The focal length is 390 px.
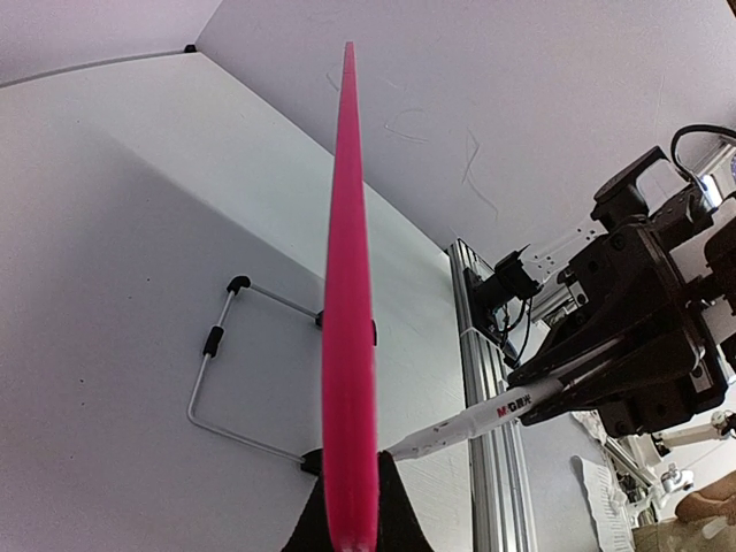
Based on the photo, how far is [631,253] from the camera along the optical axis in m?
0.150

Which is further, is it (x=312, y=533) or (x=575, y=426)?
(x=575, y=426)

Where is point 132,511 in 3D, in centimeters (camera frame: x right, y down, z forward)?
(-13.4, 14.4, 17.7)

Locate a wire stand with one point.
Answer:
(213, 345)

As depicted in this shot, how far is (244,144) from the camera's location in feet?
1.822

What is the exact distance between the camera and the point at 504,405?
116 mm

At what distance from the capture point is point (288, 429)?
301mm

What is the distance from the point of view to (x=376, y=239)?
2.138ft

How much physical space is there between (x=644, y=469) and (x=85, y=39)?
5.128 ft

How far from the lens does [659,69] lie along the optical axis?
23.42 inches

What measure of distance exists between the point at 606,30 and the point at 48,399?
984 millimetres

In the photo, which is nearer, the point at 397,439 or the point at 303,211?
the point at 397,439

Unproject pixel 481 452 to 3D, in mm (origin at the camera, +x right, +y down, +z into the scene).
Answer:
(159, 235, 451)

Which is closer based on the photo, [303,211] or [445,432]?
[445,432]

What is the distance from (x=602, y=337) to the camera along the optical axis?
12.9 centimetres

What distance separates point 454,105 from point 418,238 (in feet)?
0.928

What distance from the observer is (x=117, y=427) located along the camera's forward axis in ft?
0.675

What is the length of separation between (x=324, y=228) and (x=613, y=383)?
471 mm
